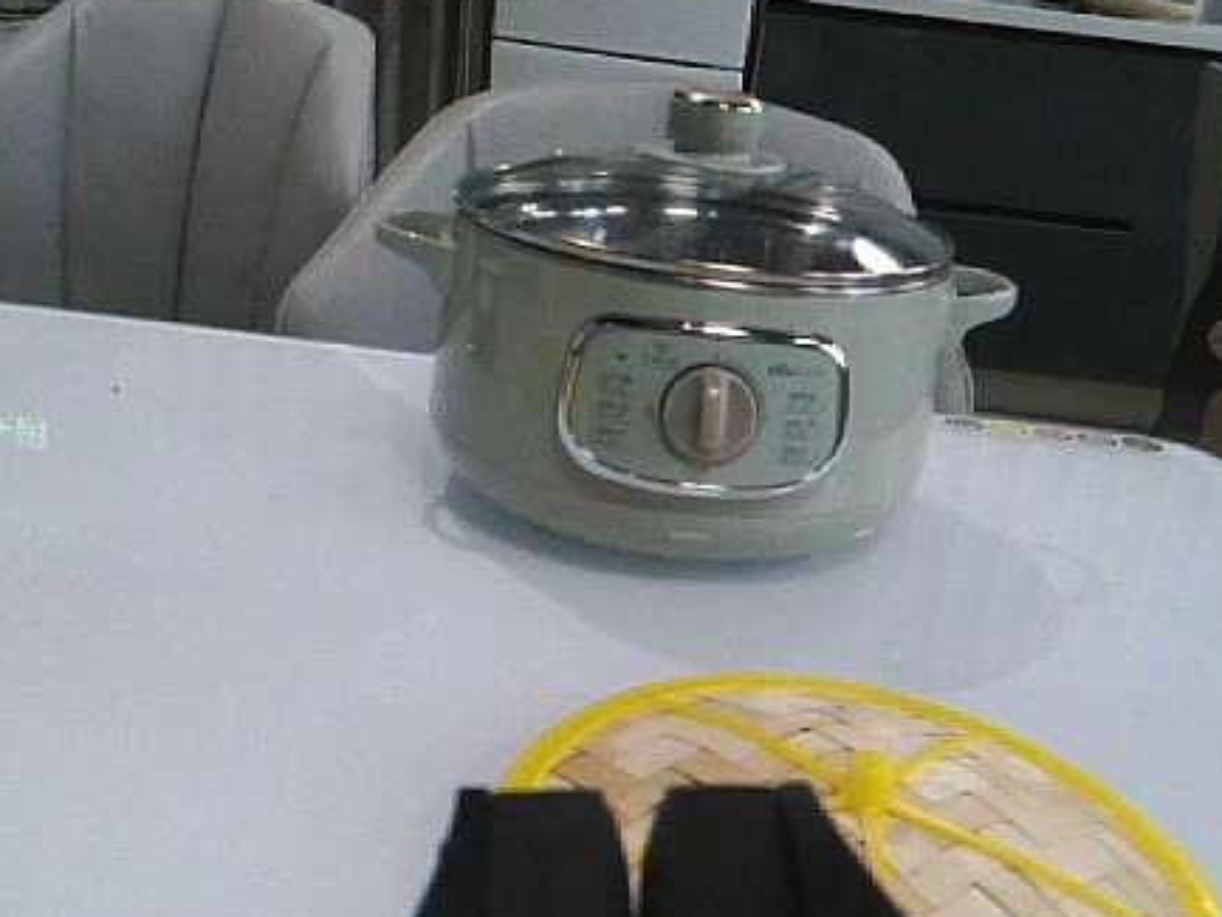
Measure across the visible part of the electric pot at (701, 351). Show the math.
Physical size ≈ 18.5 cm
Edge pixels: (669, 553), (707, 157)
Apparent size = √((707 − 669)² + (553 − 157)²) = 398 px
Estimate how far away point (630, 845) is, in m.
0.382
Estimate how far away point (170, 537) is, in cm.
60.4
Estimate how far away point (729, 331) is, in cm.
56.3
